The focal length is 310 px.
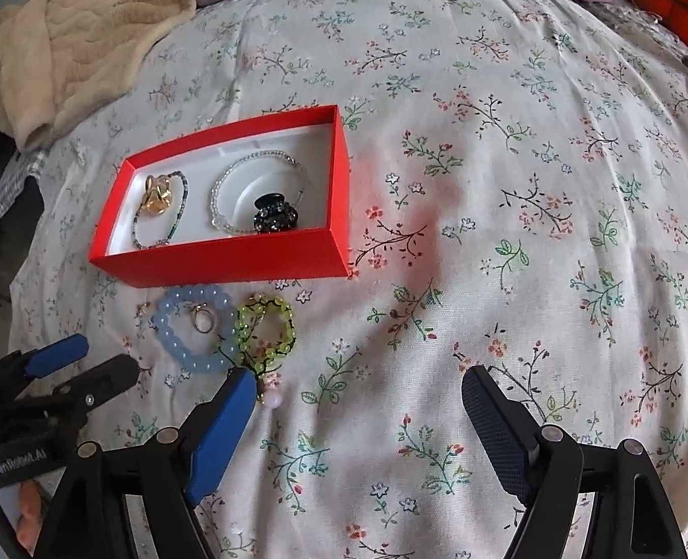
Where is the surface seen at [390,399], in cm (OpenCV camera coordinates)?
(2.4, 6.4, 15.9)

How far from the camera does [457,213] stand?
186 mm

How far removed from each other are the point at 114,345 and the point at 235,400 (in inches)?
7.42

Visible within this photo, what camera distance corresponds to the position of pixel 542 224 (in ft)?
0.58

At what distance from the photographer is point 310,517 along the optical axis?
5.53 inches

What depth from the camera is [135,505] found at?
0.501 feet

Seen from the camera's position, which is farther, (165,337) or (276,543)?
(165,337)

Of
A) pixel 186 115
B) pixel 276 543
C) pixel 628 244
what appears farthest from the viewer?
pixel 186 115

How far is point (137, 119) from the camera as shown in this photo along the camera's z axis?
318 millimetres

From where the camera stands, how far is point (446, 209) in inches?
7.48

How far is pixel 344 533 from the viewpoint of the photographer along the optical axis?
135 millimetres

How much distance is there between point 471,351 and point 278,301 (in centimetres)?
11.7

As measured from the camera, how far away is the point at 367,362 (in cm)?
16.9

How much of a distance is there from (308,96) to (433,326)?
0.23 m

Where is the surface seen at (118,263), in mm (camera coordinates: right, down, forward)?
(-153, -12, 175)

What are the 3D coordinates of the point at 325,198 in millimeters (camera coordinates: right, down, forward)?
(-10, -44, 167)

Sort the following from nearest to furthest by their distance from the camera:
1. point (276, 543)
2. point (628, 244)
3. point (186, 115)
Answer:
point (276, 543) < point (628, 244) < point (186, 115)

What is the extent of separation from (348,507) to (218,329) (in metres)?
0.14

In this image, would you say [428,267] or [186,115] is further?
[186,115]

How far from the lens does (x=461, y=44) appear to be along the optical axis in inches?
9.34

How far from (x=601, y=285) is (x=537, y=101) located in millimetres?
169

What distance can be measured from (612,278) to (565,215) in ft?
0.18
